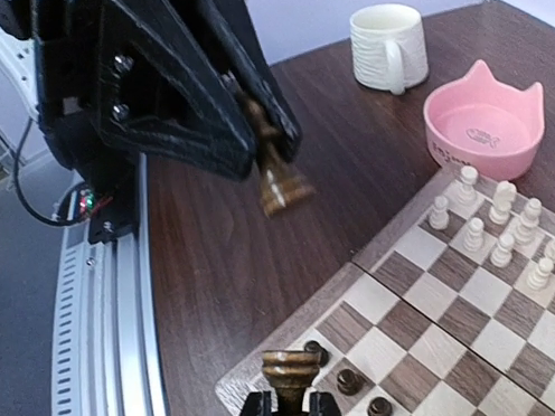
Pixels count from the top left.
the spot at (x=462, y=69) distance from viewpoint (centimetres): 45.4
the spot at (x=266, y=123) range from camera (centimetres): 11.8
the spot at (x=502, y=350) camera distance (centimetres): 20.8
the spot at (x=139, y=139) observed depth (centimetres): 13.6
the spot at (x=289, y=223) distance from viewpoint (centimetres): 36.2
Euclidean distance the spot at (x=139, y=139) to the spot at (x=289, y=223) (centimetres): 23.8
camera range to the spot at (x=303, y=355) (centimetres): 9.2
